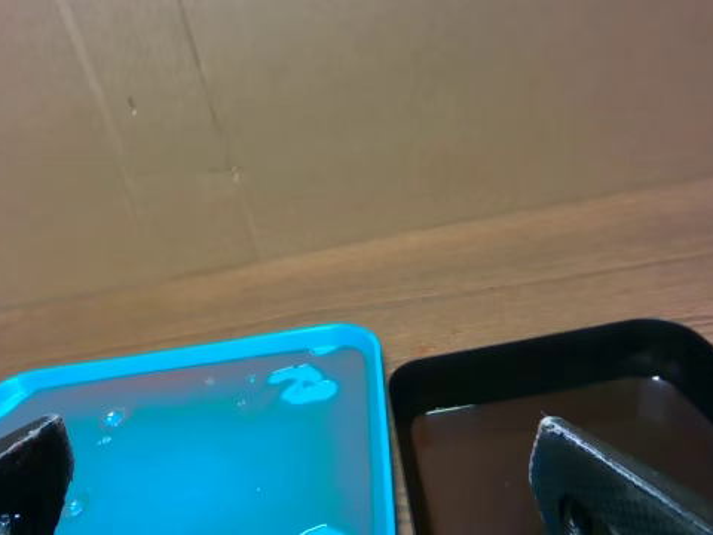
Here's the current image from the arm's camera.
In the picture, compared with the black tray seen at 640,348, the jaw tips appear lower.
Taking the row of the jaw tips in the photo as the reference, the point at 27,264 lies above it.
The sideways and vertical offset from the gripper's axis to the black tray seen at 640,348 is 0.223 m right and 0.108 m down.
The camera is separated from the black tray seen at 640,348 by 0.312 m.
